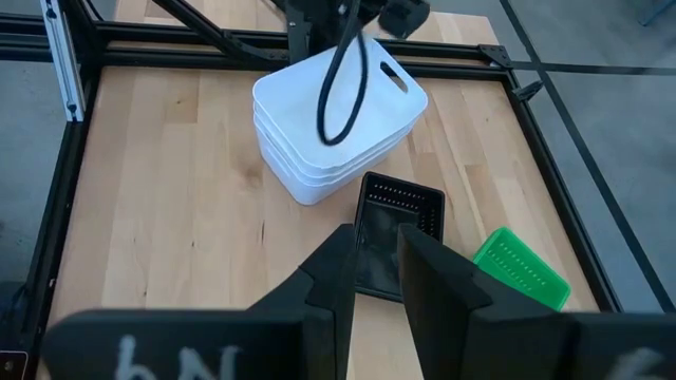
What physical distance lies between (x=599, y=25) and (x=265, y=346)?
10.973 ft

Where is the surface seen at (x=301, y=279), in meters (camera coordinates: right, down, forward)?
(-0.007, 0.019, 0.070)

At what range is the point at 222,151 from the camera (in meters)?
0.502

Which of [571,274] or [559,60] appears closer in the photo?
[571,274]

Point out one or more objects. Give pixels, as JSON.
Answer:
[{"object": "black basket", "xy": [392, 227]}]

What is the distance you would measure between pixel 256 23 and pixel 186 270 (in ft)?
1.512

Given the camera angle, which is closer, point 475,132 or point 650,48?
point 475,132

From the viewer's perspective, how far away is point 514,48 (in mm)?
2145

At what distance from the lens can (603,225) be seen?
1.609 meters

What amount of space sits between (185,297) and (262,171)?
0.642 ft

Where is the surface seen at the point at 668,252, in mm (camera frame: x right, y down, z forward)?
(1579, 311, 1600)

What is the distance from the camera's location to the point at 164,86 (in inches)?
21.11

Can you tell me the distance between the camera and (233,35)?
58.9 cm

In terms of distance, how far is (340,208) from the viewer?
49.6cm

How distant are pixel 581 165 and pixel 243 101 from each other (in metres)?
1.889

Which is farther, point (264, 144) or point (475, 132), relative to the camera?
point (475, 132)

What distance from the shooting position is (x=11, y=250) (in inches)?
42.21

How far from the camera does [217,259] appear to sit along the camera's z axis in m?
0.432
